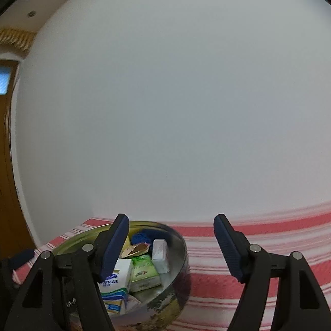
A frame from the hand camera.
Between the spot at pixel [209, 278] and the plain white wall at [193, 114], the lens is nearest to the spot at pixel [209, 278].
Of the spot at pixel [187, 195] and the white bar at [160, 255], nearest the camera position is the white bar at [160, 255].
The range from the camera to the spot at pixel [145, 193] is 532 mm.
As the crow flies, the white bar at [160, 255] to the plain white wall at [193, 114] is 369 mm.
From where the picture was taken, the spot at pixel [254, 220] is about 403 mm away.
